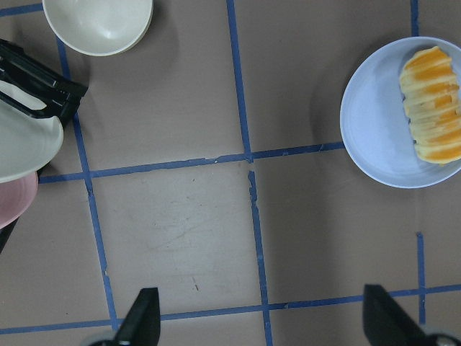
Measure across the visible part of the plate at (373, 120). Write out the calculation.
True size ≈ 19.5 cm
Edges: (400, 40), (400, 187)
Apparent size = 187 - 40 = 147 px
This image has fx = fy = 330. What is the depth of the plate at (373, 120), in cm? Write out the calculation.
Depth = focal length · true size / apparent size = 330 · 19.5 / 147 = 43.8 cm
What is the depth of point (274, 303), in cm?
52.1
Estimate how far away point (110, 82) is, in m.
0.472
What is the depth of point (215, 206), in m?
0.498
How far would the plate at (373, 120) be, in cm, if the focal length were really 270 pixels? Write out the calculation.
Depth = focal length · true size / apparent size = 270 · 19.5 / 147 = 35.8 cm
